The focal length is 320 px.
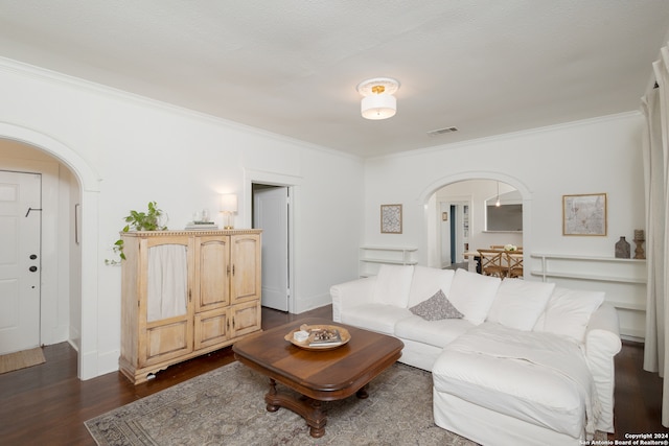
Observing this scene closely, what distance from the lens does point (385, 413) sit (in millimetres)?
2383

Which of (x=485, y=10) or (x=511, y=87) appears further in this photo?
(x=511, y=87)

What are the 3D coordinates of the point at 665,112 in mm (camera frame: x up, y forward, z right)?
(774, 2221, 2311)

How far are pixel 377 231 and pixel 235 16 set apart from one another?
4.80 m

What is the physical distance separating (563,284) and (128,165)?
18.6ft

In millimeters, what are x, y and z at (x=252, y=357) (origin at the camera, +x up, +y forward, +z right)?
(-1000, 2357, -609)

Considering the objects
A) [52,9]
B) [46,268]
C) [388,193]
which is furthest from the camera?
[388,193]

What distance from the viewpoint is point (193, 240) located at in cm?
331

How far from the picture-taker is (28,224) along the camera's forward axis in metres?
3.62

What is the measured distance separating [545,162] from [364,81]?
126 inches

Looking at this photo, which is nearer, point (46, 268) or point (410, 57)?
point (410, 57)

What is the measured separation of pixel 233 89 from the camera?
3141mm

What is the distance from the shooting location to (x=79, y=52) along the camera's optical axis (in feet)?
8.11

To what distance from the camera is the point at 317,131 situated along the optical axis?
180 inches

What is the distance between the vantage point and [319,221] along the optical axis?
5.48 metres

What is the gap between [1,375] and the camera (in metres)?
2.97

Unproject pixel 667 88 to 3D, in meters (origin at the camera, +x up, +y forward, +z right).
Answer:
(0.91, 2.15, 2.25)

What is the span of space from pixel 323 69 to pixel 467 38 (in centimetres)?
115

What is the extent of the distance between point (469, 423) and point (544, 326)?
48.1 inches

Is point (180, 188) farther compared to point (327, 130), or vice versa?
point (327, 130)

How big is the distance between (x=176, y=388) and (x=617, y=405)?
357 centimetres

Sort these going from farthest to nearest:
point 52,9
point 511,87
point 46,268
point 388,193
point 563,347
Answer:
point 388,193, point 46,268, point 511,87, point 563,347, point 52,9

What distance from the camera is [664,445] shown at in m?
1.97
